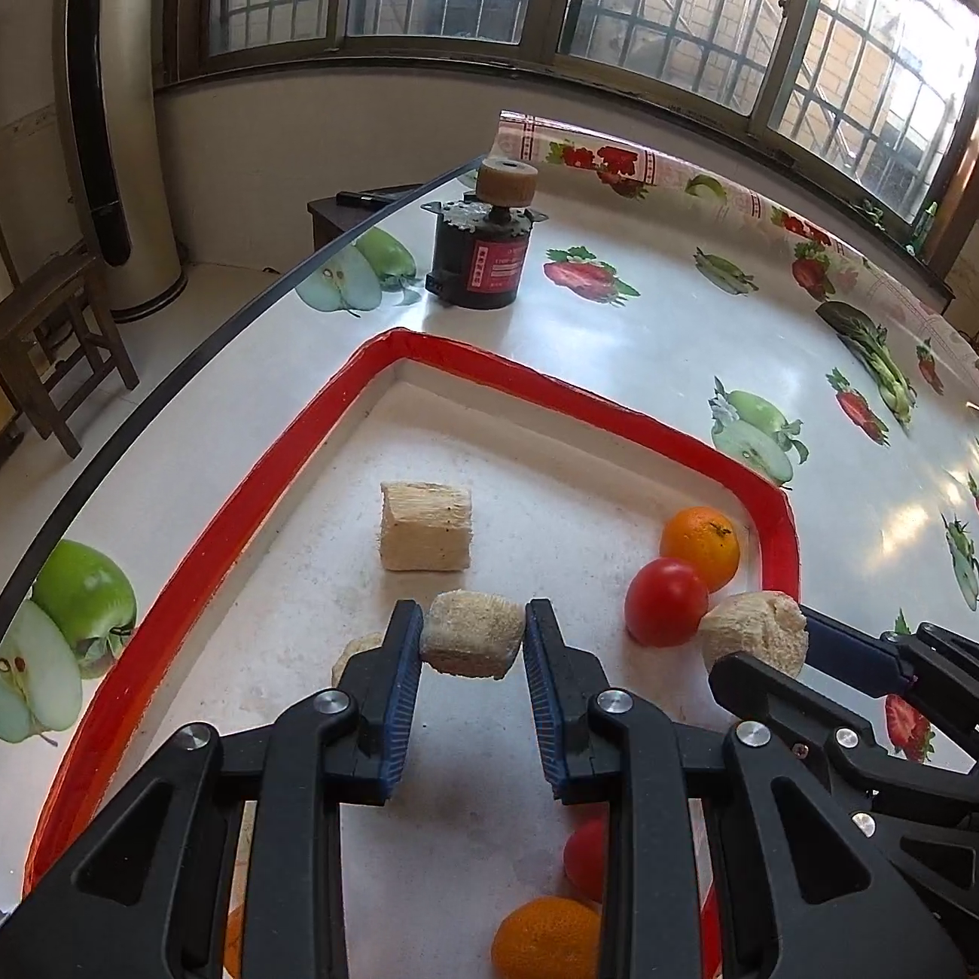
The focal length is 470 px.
What's the minimum gripper opening that fits around the beige chunk @ 425,518?

2.9 centimetres wide.

What is the distance between the camera and the green fruit @ 81,590?

12.6 centimetres from the camera.

